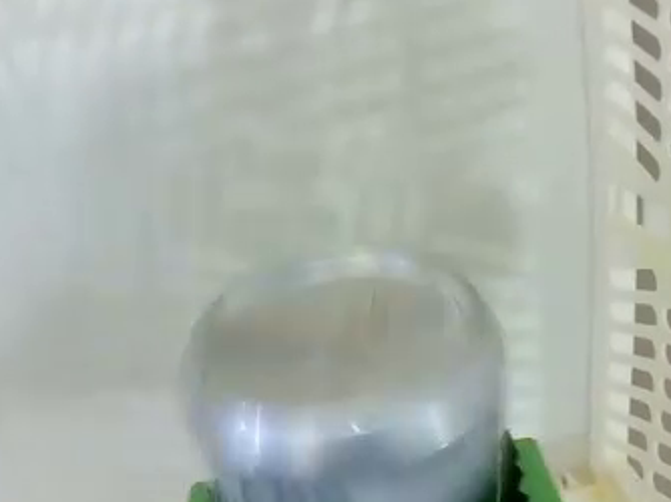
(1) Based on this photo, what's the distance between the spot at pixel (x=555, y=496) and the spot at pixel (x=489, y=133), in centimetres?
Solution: 14.1 centimetres
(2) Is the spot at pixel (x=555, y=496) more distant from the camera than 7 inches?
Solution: no
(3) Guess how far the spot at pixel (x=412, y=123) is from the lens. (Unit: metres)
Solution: 0.233 metres
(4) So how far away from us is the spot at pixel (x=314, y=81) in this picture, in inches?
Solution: 9.0 inches
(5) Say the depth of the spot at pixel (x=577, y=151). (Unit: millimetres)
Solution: 238 millimetres
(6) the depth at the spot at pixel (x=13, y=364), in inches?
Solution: 9.8 inches
